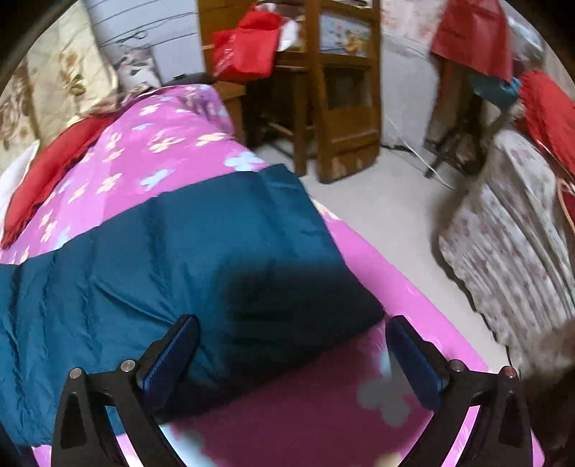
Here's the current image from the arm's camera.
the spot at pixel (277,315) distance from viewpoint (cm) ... 11.6
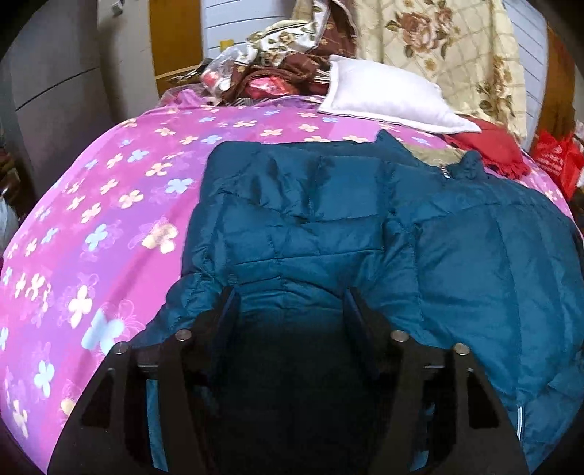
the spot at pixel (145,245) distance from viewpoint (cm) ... 18.5
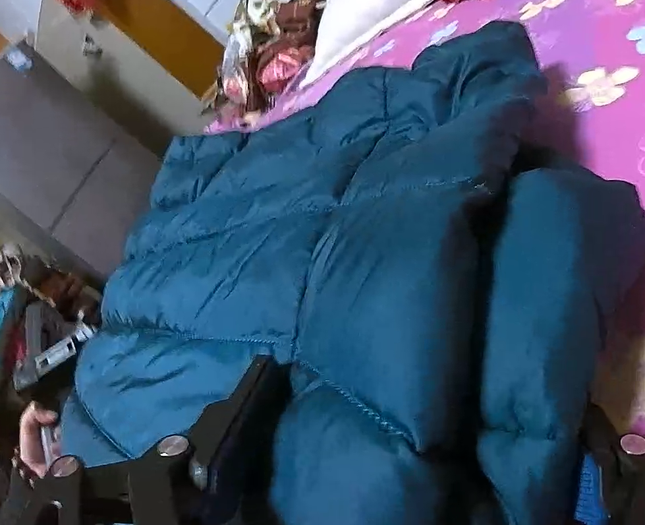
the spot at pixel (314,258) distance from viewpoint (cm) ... 14.1
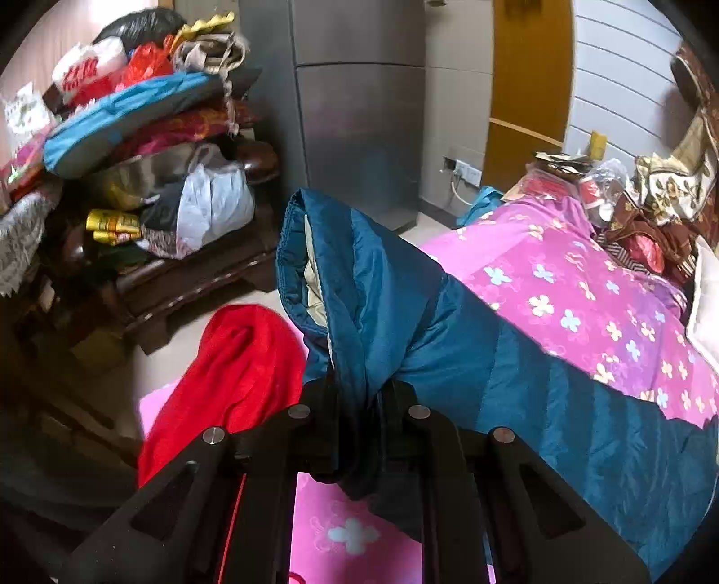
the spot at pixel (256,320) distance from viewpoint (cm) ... 29.1
